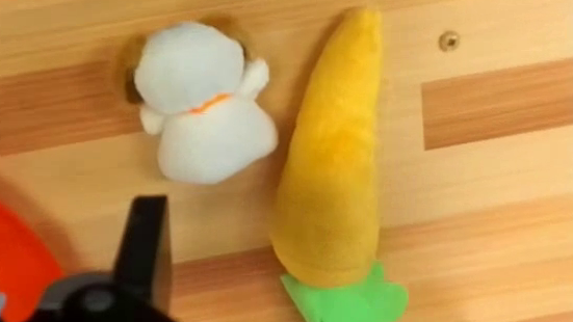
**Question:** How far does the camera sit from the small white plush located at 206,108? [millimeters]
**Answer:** 266 millimeters

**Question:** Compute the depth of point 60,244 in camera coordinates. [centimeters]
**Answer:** 31.6 centimeters

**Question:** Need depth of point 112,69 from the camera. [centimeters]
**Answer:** 29.2 centimeters

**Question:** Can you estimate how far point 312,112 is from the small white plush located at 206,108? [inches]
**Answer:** 1.8 inches

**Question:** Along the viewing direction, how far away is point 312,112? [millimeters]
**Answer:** 293 millimeters

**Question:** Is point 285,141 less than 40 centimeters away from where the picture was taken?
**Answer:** Yes

